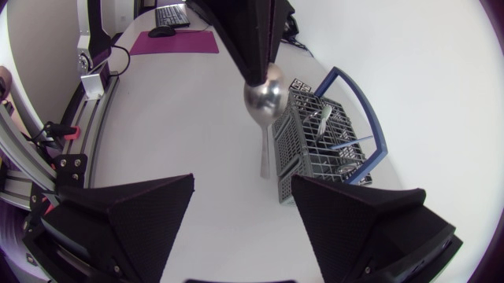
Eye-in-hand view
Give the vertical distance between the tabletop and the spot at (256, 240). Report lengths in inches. ~0.0 inches
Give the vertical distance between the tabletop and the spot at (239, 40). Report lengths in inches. ~10.8 inches
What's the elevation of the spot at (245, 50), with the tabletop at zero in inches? ~10.6 inches
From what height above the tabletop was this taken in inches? ~12.3 inches
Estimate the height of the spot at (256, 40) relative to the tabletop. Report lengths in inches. ~11.0 inches
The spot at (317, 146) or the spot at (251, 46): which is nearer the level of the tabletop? the spot at (317, 146)
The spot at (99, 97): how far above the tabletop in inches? ~1.7 inches
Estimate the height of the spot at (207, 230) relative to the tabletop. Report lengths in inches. ~0.0 inches
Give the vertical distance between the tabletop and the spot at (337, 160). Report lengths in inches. ~4.7 inches
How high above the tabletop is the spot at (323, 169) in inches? ~4.7 inches
